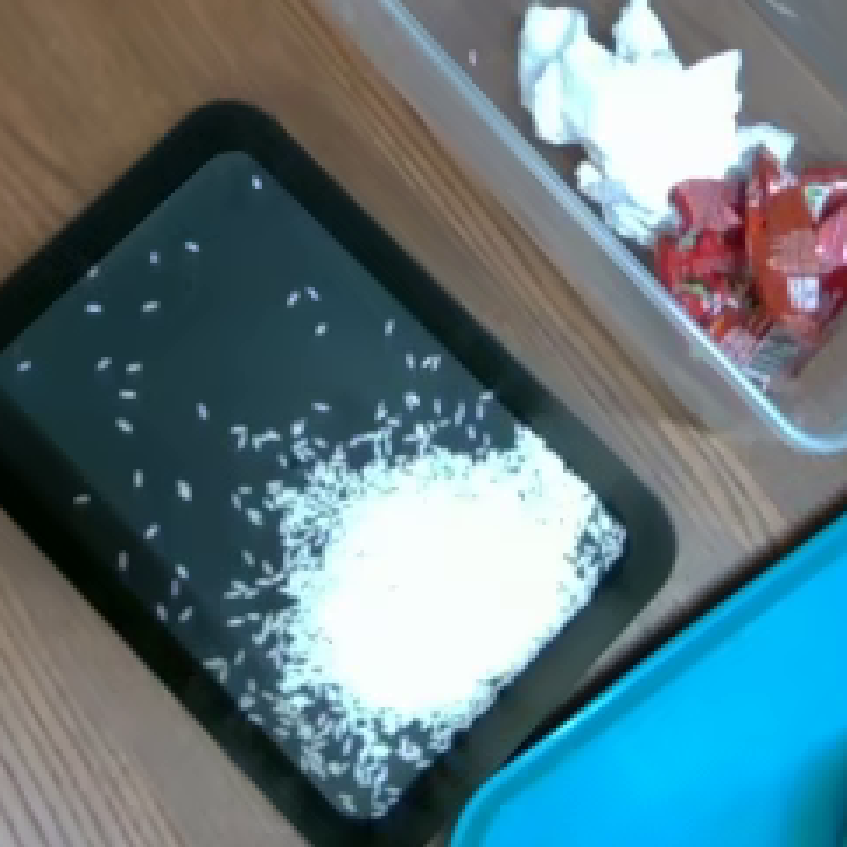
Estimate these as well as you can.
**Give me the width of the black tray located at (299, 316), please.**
about 19.7 cm

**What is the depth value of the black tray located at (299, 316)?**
about 49.8 cm

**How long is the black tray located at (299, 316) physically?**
about 28.8 cm

